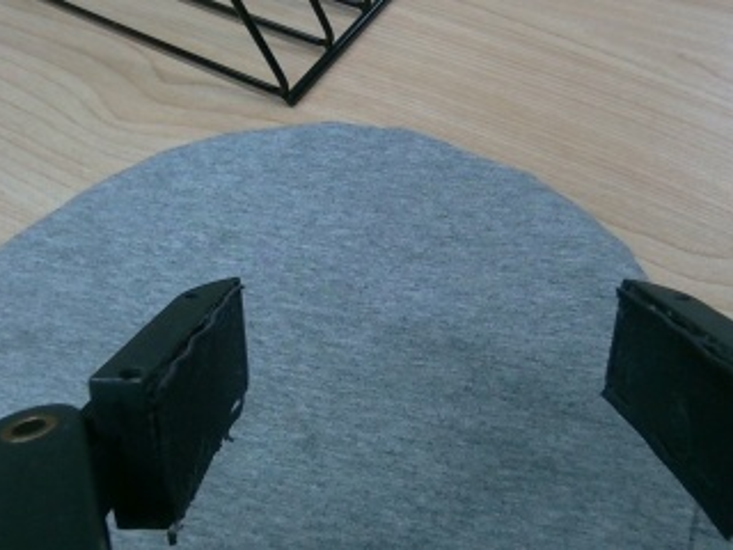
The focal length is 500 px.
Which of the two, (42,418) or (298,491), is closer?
(42,418)

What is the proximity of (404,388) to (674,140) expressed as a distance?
14.1cm

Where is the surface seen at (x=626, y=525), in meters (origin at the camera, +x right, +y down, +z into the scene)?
(0.064, 0.062, 0.119)

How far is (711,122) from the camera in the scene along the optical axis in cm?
18.5

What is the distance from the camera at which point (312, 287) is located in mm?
154

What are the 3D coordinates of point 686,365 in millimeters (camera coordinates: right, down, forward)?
(49, 14, 74)

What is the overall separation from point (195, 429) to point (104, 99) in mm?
180

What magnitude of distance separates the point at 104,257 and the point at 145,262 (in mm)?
14

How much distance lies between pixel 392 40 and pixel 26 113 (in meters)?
0.153

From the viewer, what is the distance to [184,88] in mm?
206

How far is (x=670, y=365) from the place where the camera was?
7.7cm

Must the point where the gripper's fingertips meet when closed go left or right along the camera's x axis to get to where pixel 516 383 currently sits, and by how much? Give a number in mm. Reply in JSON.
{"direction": "right", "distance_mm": 28}

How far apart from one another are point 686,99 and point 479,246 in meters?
0.115

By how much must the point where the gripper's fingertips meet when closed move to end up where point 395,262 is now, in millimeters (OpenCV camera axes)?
(-4, -10, 45)

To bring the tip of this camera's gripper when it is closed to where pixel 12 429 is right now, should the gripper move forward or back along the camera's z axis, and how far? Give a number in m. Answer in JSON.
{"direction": "back", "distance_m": 0.050}

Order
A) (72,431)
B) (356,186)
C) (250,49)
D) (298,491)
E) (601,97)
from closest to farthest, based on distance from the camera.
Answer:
1. (72,431)
2. (298,491)
3. (356,186)
4. (601,97)
5. (250,49)

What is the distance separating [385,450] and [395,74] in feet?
0.488

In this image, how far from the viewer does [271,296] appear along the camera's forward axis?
0.154 meters

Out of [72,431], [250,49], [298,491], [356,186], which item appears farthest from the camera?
[250,49]

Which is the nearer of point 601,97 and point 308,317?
point 308,317

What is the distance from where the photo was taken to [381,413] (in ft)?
0.442

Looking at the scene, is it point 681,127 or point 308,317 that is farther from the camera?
point 681,127

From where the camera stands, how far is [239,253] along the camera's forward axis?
0.529 feet

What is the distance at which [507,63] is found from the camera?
0.205 meters

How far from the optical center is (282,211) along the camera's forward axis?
0.551 ft

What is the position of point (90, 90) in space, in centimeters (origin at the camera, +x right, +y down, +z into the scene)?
(-11.3, -7.6, 20.7)

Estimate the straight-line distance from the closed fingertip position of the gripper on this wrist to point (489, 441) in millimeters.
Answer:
46
